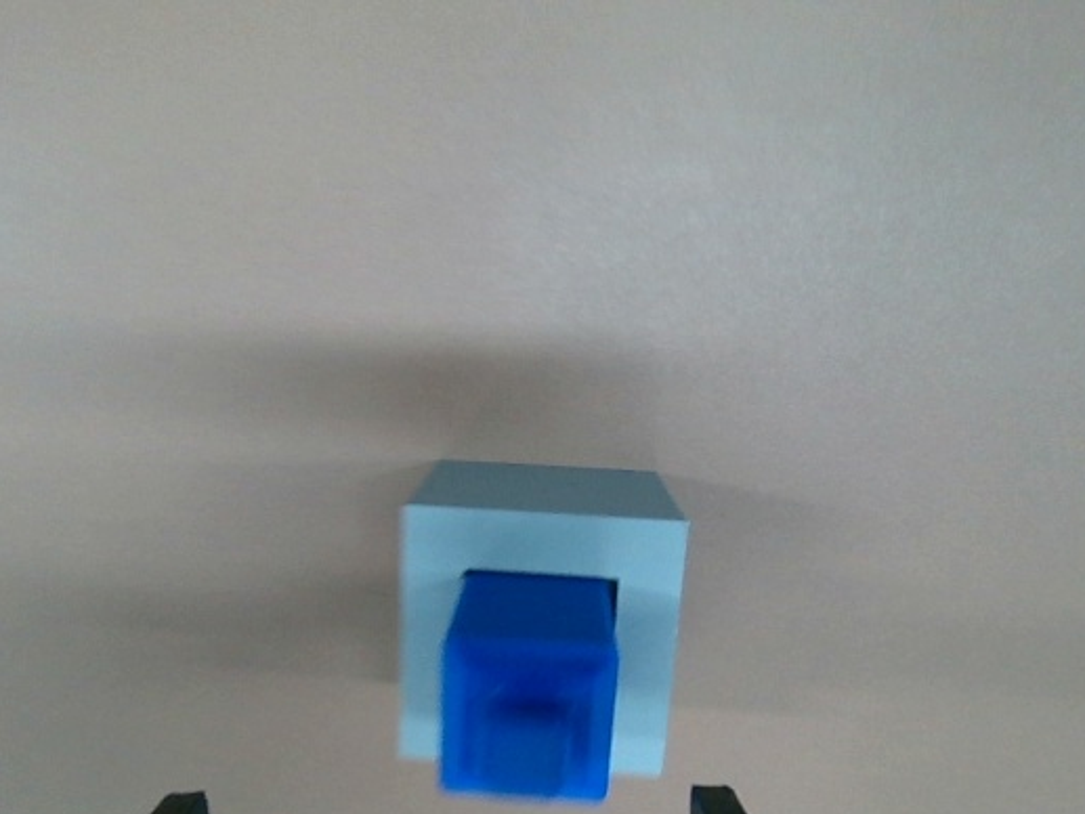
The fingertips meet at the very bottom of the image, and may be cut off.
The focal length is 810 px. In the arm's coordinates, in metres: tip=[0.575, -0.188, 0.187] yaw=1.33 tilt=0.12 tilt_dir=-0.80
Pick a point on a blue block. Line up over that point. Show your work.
Blue block: at (529, 649)
Going straight down, the gripper lands at: (486, 658)
Gap right in the image ≈ 0.011 m
Gap up in the image ≈ 0.003 m
Image right, in the arm's axes = (cos(yaw), sin(yaw)) = (cos(1.33), sin(1.33)) = (0.238, 0.971)
Image up, in the arm's axes = (-sin(yaw), cos(yaw)) = (-0.971, 0.238)
Move = gap right * image right + gap up * image up = 0.011 * (0.238, 0.971) + 0.003 * (-0.971, 0.238) = (0.000, 0.011) m
Goal = tip + move = (0.575, -0.188) + (0.000, 0.011) = (0.575, -0.177) m
Length of the move = sqrt(0.000^2 + 0.011^2) = 0.011 m
Already lined up (within 0.02 m)? 0.011 < 0.02, so yes
